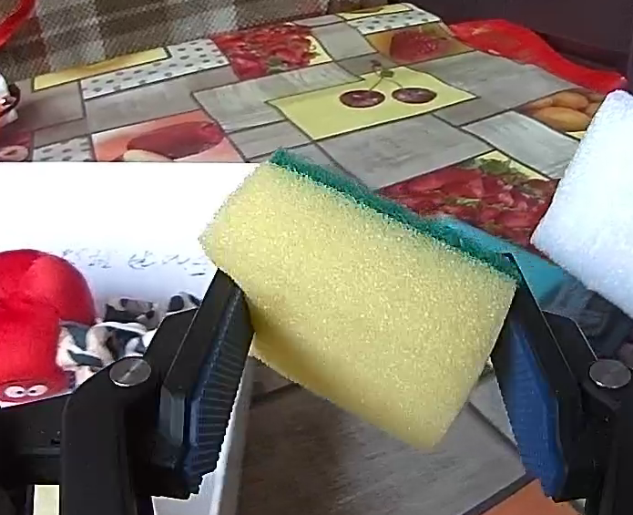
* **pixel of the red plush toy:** (15,326)
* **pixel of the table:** (338,468)
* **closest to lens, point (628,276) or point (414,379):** Point (414,379).
